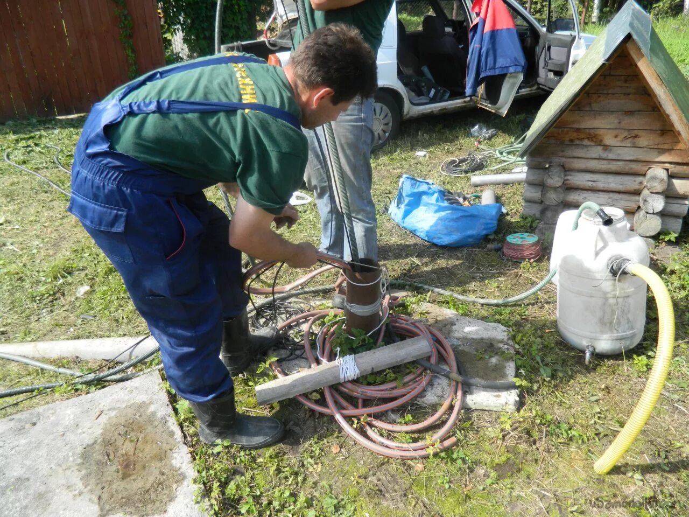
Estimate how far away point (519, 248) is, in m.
3.760
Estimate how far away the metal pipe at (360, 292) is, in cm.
261.7
